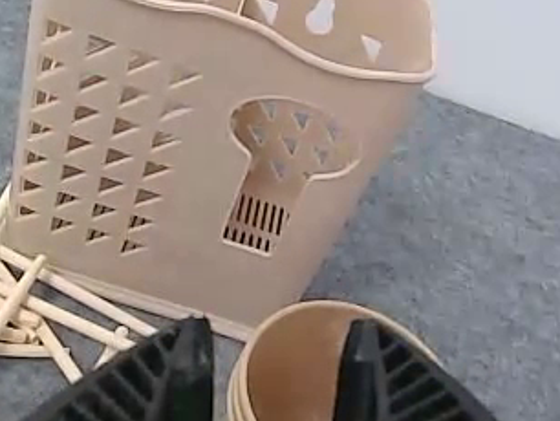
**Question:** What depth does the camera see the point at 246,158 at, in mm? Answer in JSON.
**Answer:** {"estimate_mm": 317}

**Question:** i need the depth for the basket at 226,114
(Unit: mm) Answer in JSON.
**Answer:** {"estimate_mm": 303}

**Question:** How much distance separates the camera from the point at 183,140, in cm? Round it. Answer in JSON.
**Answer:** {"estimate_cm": 31}

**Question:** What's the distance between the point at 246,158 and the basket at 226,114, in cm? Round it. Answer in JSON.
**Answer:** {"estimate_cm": 2}

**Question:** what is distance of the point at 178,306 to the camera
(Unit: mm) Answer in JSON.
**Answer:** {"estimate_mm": 380}

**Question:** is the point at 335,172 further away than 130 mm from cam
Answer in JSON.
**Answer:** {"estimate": true}

